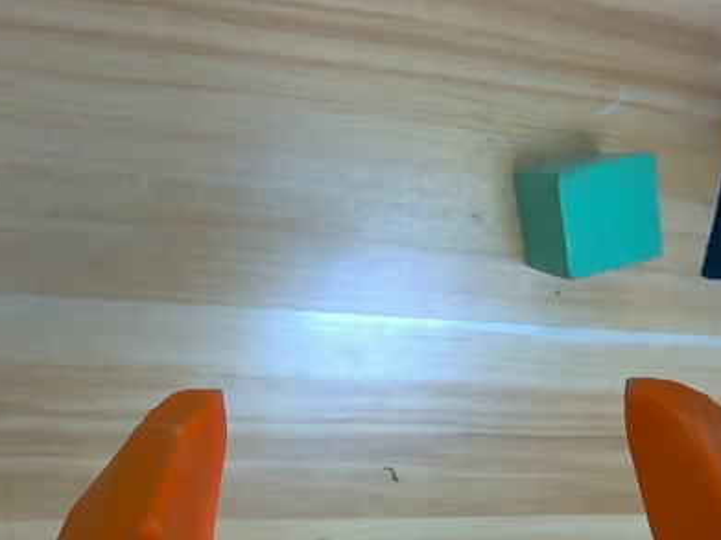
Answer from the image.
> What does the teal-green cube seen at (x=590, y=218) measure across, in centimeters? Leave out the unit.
5.2
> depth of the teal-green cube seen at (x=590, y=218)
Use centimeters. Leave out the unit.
26.8
